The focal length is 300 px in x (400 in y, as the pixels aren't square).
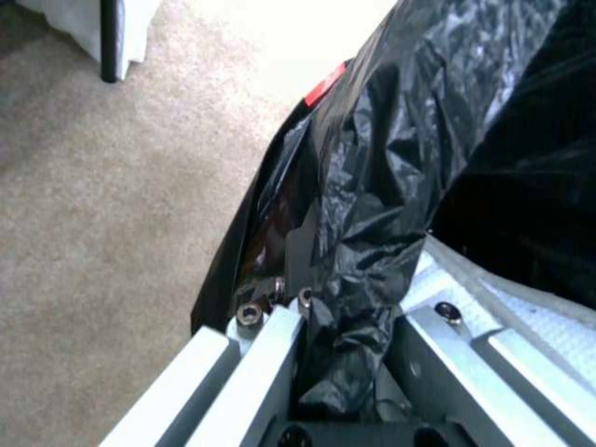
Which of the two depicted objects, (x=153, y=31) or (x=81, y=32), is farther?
(x=153, y=31)

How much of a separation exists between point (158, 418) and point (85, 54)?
2.150 ft

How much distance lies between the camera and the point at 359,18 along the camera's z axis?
132.7cm

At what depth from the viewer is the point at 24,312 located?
35.1 cm

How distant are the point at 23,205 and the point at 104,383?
212 mm

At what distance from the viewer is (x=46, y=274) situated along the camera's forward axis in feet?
1.237

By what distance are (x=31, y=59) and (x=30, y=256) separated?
0.281m

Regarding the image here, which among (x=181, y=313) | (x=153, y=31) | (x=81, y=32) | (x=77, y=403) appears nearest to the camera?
(x=77, y=403)

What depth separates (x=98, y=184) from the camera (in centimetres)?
45.9

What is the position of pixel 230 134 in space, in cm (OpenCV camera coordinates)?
(-13.8, -14.1, 63.7)

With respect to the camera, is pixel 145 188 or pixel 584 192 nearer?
pixel 584 192

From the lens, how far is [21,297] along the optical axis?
0.356 metres

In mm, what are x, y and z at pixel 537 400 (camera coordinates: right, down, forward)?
(58, 32, 72)

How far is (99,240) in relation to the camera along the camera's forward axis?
0.424 m

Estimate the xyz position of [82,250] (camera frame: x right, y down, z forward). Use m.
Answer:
(-0.289, 0.027, 0.408)

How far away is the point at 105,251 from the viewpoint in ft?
1.385

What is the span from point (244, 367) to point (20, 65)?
24.71 inches

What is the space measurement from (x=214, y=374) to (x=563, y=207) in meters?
0.185

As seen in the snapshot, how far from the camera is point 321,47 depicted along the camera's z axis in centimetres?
102.2

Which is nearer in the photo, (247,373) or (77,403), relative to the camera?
(247,373)

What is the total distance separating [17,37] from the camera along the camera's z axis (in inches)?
19.73

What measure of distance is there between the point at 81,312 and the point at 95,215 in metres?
0.112

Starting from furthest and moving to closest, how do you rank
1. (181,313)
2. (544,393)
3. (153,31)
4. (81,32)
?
(153,31)
(81,32)
(181,313)
(544,393)
